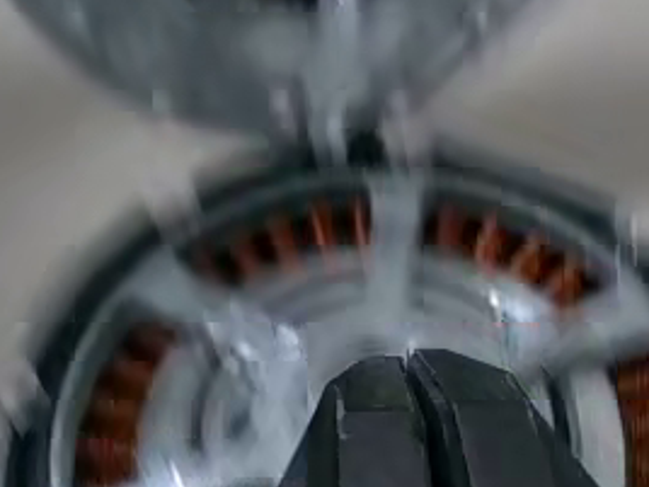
Which has the larger depth value, the spot at (x=151, y=430) or the spot at (x=374, y=69)?
Options: the spot at (x=151, y=430) | the spot at (x=374, y=69)
the spot at (x=374, y=69)
Where along the depth axis is the spot at (x=487, y=209), counting from the camera?
Options: 13.6 cm | 8.0 cm
13.6 cm
Along the viewing direction, how far away is the spot at (x=567, y=342)?
Options: 12.0 cm | 7.8 cm | 18.4 cm
12.0 cm
